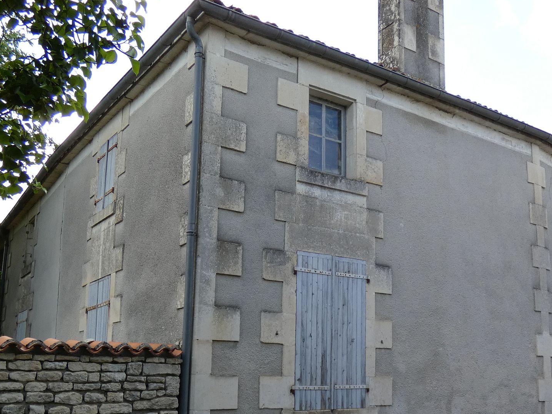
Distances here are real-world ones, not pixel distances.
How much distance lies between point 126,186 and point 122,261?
1.00 metres

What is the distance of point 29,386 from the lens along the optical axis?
16.9 feet

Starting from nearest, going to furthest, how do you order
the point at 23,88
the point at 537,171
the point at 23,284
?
1. the point at 23,88
2. the point at 537,171
3. the point at 23,284

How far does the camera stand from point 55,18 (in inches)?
178

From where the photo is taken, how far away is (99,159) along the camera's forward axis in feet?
31.1

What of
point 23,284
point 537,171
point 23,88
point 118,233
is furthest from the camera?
point 23,284

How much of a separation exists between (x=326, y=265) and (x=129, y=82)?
3.55 meters

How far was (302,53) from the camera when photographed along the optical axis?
7.26 metres

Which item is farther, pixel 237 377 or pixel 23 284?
pixel 23 284

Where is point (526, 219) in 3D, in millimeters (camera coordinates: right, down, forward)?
(3817, 190, 9217)

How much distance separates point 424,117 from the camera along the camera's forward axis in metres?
8.33

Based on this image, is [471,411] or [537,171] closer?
[471,411]

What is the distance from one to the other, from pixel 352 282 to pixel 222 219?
173 cm

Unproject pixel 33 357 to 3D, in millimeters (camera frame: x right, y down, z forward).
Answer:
(-2014, 1260, 5242)

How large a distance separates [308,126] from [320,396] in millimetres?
3075

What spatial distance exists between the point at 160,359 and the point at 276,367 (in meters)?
1.19

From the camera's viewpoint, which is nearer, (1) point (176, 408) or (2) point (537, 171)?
(1) point (176, 408)

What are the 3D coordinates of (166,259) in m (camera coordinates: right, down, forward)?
(-1.16, 0.57, 6.70)

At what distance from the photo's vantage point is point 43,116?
187 inches

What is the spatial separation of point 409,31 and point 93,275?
569 cm

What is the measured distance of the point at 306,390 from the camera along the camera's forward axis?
6329mm

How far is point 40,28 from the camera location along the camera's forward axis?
446cm

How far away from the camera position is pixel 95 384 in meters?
5.41
